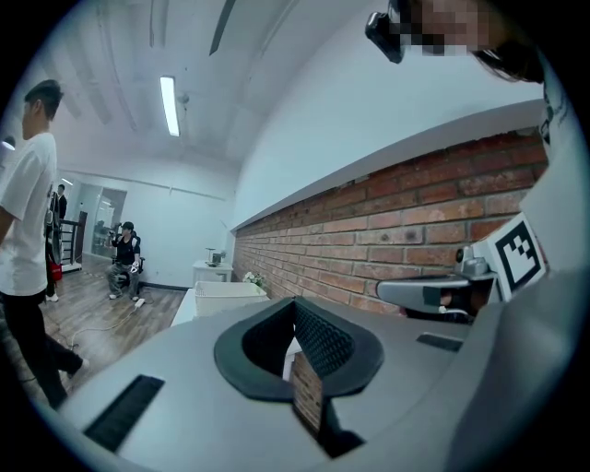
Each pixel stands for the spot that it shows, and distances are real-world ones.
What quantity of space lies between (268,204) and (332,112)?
2.261 feet

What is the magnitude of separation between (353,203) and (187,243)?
125.71 inches

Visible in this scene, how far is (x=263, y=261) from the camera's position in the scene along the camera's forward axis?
4.265 ft

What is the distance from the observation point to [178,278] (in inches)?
92.95

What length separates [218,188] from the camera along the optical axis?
2919 mm

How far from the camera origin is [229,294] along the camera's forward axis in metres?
0.782

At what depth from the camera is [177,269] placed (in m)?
2.372

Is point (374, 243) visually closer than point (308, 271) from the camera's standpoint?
Yes

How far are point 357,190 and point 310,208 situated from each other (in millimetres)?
315

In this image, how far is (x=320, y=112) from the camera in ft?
1.968

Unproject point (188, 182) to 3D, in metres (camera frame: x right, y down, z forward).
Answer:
(-2.296, -1.090, 2.541)

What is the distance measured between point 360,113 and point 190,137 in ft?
11.389

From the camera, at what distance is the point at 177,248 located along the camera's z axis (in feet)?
7.885

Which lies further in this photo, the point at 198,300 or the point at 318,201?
the point at 318,201

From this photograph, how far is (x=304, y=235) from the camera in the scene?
0.807 meters

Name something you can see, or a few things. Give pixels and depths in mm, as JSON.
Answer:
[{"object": "basket", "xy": [223, 291], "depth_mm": 767}]

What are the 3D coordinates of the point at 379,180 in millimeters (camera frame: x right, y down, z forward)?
(322, -196, 453)

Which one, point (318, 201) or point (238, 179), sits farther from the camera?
point (238, 179)
